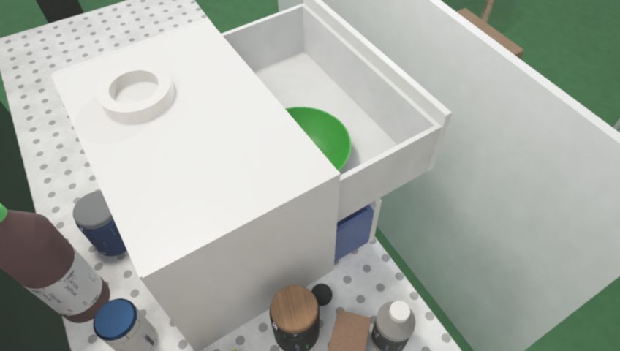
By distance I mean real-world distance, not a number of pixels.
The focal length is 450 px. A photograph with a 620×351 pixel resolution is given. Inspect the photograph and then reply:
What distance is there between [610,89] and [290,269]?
2.241 meters

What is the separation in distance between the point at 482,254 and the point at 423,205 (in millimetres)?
243

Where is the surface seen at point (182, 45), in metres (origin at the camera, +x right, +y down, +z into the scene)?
(-0.225, -0.229, 0.793)

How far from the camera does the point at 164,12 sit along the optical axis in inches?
54.56

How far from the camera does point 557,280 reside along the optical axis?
1.008 m

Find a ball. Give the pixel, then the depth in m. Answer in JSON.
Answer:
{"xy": [322, 294], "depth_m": 0.797}

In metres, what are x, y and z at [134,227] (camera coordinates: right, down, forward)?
(-0.224, 0.066, 0.572)

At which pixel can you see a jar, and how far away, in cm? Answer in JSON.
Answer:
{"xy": [98, 224], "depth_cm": 79.9}

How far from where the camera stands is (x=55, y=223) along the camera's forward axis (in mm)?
936

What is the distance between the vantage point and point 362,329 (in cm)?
73.4

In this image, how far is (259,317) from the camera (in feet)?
2.664

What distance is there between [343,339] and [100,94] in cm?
53.9

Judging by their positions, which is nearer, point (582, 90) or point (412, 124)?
point (412, 124)

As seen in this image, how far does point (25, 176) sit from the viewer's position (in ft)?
4.388

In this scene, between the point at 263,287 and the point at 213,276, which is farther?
the point at 263,287

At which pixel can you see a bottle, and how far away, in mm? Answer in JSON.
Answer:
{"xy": [392, 326], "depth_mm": 690}

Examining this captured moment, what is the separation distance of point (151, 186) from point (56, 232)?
190 mm

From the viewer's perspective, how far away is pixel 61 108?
3.737 ft

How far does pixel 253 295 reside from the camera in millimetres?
739

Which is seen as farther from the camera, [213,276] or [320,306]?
[320,306]
